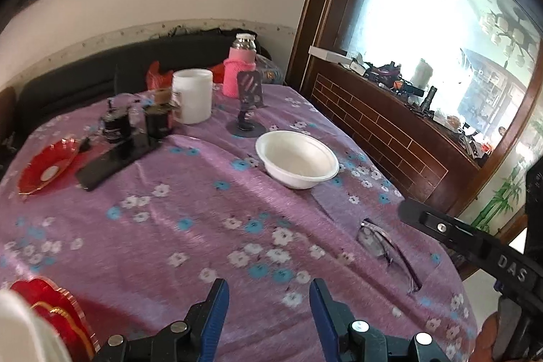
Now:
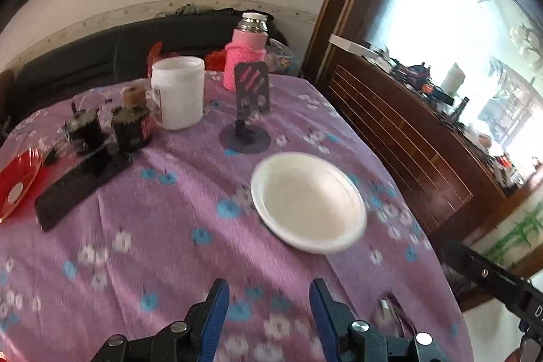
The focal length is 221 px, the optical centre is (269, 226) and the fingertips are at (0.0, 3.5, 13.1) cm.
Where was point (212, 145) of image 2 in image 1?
[221, 132]
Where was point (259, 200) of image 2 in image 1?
[262, 154]
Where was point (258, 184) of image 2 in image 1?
[261, 144]
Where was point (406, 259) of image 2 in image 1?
[379, 202]
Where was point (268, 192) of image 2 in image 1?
[268, 152]
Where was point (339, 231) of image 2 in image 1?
[320, 174]
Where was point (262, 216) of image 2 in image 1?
[266, 163]
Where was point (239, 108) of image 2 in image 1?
[241, 104]
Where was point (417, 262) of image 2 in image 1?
[390, 204]
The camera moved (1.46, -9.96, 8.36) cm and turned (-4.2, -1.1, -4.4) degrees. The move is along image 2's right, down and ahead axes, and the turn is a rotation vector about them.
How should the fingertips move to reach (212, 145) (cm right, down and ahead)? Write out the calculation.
Same point in image 1: (221, 132)
Lens distortion: too large to triangulate
Depth ~ 30.4 cm
Right of the camera ~ -8.4 cm
Down from the camera ~ -11.9 cm
Offset = (right, down, depth) - fingertips = (-8.4, -11.9, 30.4) - (0.0, 3.5, 13.1) = (-8.4, -15.4, 17.3) cm
Between the fingers? no
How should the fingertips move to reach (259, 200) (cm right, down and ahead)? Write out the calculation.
Same point in image 1: (262, 154)
Lens distortion: small
Corrected for the turn = (262, 154) rotated by (4.2, 1.1, 4.4) degrees = (272, 135)
Shift in y = 135 - 200 = -65 px
Pixels from centre = 135 - 226 = -91 px
Depth = (focal length * move down - pixels from centre * move ahead) / shift = (221 * (-9.96) - (-91) * 8.36) / (-65) = (-2201.16 - (-760.76)) / (-65) = -1440.4 / (-65) = 22.2 cm
Right of the camera = (x - centre x) * depth / focal length = (259 - 269) * 22.2 / 221 = -1.0 cm
Down from the camera = (y - centre y) * depth / focal length = (200 - 226) * 22.2 / 221 = -2.6 cm
Offset = (right, down, depth) - fingertips = (-1.0, -2.6, 22.2) - (0.0, 3.5, 13.1) = (-1.0, -6.1, 9.1) cm
Between the fingers? no
